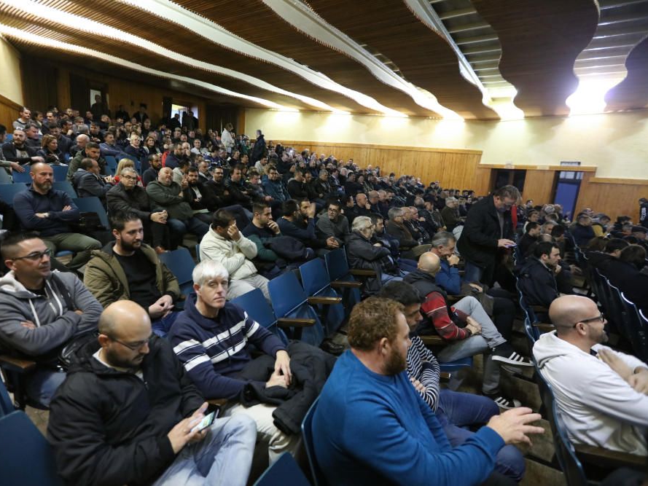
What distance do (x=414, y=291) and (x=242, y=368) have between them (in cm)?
106

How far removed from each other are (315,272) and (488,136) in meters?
14.1

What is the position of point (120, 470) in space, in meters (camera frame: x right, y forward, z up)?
(-0.67, 1.13, -0.75)

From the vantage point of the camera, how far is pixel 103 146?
6.09 meters

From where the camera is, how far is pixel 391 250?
4848 millimetres

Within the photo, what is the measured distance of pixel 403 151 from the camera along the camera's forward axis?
16.4 meters

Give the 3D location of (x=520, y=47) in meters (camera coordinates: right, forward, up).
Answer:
(3.55, 6.51, 3.55)

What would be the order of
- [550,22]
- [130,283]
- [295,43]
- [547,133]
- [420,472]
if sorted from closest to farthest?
[420,472], [130,283], [550,22], [295,43], [547,133]

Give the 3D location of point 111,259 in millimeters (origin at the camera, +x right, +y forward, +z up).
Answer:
(-1392, 2234, -105)

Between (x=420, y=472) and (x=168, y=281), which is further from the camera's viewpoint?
(x=168, y=281)

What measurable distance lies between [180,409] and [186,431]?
20 centimetres

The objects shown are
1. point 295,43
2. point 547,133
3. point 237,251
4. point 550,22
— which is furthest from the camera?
point 547,133

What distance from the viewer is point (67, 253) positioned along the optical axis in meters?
2.93

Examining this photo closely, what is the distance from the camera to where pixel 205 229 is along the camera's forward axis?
4339mm

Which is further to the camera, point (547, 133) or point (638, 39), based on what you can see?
point (547, 133)

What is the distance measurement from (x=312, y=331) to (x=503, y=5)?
5277mm

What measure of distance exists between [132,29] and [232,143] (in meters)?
4.70

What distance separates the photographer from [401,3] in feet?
17.3

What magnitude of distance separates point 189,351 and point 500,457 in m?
1.51

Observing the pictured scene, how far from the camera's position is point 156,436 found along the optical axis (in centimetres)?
132

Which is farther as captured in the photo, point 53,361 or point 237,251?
point 237,251

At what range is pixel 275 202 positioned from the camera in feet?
20.0

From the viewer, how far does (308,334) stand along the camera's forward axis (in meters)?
2.73
